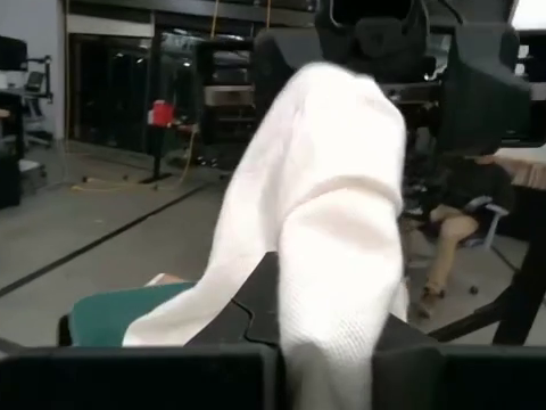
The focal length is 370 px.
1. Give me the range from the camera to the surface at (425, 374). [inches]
Close to 1.5 in.
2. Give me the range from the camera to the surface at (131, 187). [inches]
Close to 181.2 in.
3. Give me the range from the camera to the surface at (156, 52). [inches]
Close to 202.1 in.
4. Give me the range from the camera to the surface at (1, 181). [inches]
Close to 127.0 in.
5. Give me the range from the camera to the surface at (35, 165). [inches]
Close to 161.4 in.
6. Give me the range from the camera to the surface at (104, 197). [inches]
Close to 160.2 in.
